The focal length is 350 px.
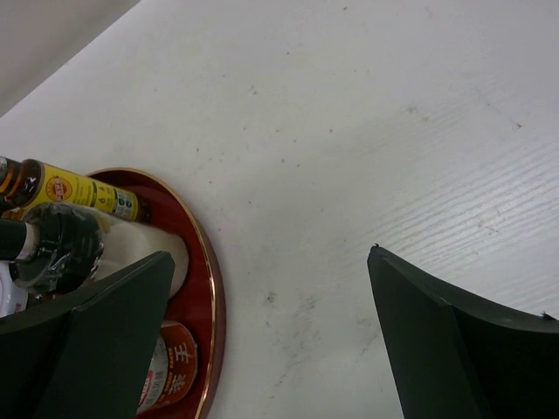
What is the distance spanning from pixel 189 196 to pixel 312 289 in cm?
14.7

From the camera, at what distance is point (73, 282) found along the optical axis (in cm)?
20.7

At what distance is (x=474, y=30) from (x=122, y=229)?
0.947ft

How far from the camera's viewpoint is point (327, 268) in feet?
0.80

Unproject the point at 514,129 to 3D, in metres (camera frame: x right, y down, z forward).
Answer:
(0.148, -0.052, 0.215)

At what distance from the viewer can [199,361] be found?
0.26 meters

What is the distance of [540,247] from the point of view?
193mm

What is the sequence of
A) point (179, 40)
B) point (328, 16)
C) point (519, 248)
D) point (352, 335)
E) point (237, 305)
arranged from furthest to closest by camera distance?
1. point (179, 40)
2. point (328, 16)
3. point (237, 305)
4. point (352, 335)
5. point (519, 248)

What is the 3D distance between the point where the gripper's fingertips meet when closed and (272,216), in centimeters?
12.6

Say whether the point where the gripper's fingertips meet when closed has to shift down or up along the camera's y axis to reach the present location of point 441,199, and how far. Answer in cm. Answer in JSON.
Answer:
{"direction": "up", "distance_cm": 2.8}

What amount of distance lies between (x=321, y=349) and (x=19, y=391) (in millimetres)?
193

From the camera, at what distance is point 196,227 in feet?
0.89

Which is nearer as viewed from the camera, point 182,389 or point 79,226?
point 79,226

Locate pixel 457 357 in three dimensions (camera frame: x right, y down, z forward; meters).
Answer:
(0.038, 0.032, 0.074)

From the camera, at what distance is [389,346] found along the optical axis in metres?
0.12

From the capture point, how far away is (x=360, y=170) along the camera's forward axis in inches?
9.95

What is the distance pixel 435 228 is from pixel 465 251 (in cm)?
2.2

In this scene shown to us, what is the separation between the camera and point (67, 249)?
202 millimetres

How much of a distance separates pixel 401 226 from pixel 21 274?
0.786ft

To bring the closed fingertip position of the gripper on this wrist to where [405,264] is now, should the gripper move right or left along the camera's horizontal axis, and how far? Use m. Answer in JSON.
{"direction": "right", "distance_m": 0.048}

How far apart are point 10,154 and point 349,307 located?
1.743 ft

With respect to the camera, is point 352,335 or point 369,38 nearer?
point 352,335

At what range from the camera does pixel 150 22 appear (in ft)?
1.39

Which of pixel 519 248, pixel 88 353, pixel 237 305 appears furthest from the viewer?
pixel 237 305

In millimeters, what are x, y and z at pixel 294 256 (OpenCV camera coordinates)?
(10, 33, 257)

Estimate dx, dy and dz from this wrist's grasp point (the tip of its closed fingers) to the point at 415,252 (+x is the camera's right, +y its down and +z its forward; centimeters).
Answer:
(9.2, 0.7, 7.2)

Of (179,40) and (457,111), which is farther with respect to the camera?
(179,40)
